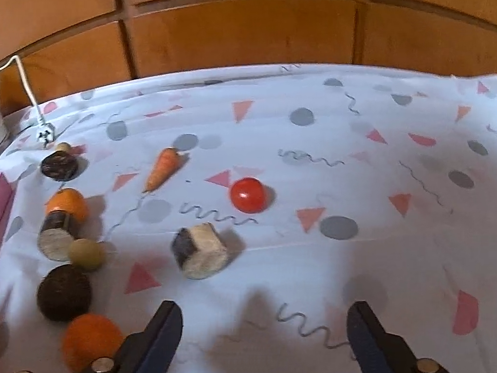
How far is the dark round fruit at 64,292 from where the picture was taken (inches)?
The depth is 6.5 inches.

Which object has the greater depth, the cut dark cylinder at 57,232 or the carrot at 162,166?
My answer is the carrot.

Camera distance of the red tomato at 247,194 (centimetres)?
Looks like 23.7 centimetres.

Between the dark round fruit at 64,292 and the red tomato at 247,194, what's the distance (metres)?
That's roughly 0.156 metres.

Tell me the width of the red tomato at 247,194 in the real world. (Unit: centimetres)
2.9 centimetres or so.

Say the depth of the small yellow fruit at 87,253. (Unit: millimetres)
It's roughly 196 millimetres from the lens.

